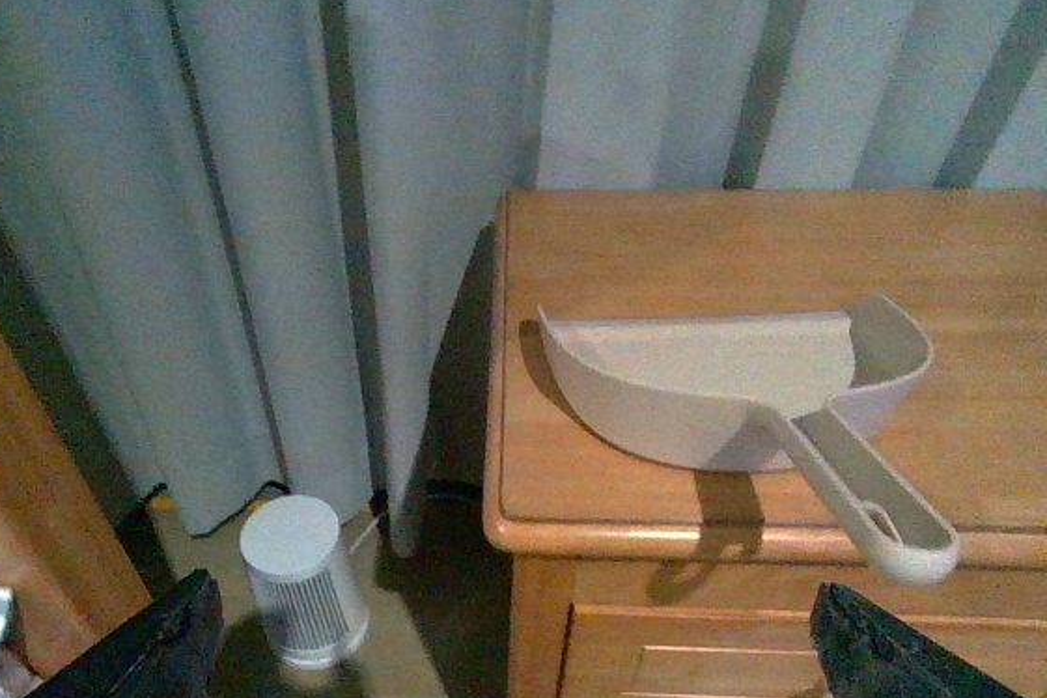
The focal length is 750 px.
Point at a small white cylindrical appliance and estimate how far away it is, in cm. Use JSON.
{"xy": [301, 579], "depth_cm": 78.0}
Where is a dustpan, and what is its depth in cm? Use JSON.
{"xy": [711, 374], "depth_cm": 48.2}
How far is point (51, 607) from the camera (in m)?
0.411
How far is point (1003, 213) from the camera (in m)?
0.624
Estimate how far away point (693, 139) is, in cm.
64.8
